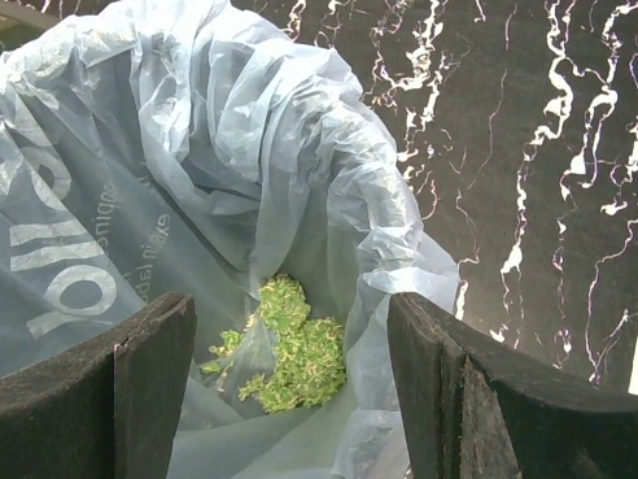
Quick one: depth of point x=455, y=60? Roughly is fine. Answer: The depth is 0.51m.
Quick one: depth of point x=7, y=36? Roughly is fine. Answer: The depth is 0.48m.
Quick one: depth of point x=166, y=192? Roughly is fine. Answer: The depth is 0.32m.
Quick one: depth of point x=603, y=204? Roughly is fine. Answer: The depth is 0.47m.
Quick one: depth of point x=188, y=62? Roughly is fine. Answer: The depth is 0.22m.
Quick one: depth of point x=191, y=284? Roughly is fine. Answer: The depth is 0.37m.
